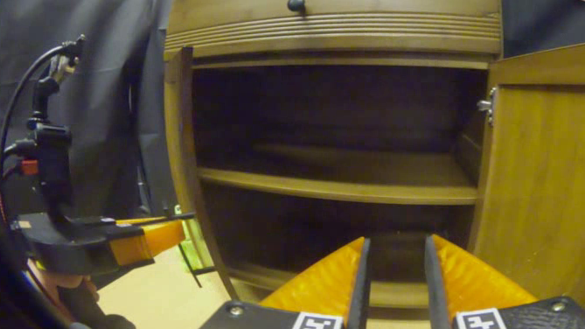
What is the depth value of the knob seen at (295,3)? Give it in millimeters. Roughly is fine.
about 311mm
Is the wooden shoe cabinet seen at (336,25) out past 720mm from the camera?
no
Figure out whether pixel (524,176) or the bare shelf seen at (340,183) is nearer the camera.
pixel (524,176)
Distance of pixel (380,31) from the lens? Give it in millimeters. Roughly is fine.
about 295mm
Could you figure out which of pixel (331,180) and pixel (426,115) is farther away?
pixel (426,115)
